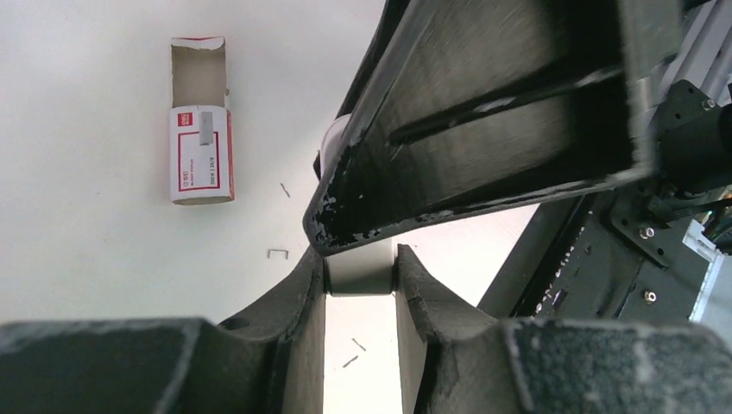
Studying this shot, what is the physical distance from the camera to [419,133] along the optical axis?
8.6 centimetres

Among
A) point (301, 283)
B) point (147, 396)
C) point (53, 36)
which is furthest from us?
point (53, 36)

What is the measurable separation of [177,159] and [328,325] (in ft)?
0.499

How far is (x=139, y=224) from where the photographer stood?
24.7cm

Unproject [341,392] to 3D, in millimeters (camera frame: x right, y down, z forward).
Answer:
(-19, 122, 247)

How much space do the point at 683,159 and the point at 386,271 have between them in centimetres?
32.3

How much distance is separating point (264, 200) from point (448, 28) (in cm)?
21.4

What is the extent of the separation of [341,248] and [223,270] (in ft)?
0.585

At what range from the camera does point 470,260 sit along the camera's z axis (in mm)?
291

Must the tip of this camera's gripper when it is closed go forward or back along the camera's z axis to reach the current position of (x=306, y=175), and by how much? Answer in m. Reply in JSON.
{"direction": "forward", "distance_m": 0.130}

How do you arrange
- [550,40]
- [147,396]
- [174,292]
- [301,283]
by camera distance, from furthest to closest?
[174,292]
[301,283]
[550,40]
[147,396]

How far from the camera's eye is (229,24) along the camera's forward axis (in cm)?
29.8

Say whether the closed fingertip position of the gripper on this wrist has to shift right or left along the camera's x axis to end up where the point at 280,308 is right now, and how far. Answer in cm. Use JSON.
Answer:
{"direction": "left", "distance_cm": 1.8}

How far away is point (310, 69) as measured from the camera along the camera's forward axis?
0.303 m

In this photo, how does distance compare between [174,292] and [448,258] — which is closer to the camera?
[174,292]

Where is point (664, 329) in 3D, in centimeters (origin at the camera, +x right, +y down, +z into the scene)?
(2.7, 1.1, 3.3)

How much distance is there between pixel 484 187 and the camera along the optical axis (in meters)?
0.089

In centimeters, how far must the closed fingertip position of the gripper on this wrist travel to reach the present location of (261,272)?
13.0

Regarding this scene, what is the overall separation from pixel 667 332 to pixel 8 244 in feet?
1.041

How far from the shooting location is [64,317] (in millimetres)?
225

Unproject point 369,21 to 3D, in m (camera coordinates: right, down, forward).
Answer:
(0.001, -0.167, 0.328)

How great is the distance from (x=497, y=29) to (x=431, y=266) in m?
0.222

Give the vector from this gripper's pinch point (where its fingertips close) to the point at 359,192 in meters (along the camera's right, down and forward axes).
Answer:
(0.000, -0.022, -0.056)

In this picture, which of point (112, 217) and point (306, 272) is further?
point (112, 217)

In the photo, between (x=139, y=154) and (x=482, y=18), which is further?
(x=139, y=154)

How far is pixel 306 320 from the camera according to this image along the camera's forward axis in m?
0.081

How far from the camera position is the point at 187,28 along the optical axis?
0.951 ft
